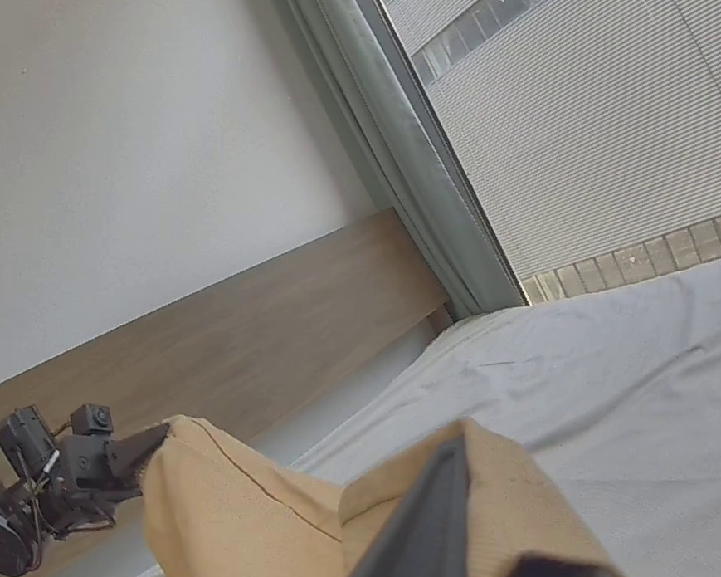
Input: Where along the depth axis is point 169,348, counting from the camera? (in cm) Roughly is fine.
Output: It's roughly 107 centimetres from the lens.
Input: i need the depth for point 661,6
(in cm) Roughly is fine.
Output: About 75 centimetres.
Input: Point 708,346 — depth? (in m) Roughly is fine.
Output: Close to 0.55 metres.
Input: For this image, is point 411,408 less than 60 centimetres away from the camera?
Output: No.
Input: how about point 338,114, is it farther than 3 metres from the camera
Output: No.
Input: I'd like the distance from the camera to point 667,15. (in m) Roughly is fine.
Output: I'd say 0.75 metres.
